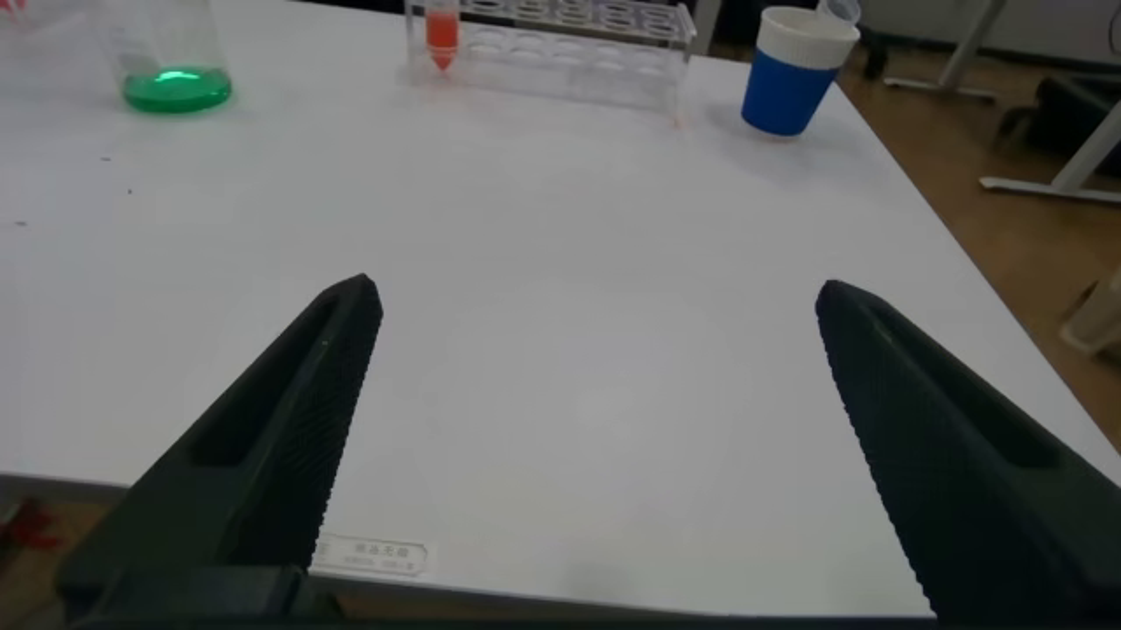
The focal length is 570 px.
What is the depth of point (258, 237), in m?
0.335
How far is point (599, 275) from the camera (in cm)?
34.6
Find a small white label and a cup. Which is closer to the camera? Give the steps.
Small white label: pixel (359, 553), depth ≈ 21.5 cm
Cup: pixel (803, 44), depth ≈ 43.7 cm
Comparison: 21.5 < 43.7
Answer: small white label
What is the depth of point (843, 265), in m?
0.382
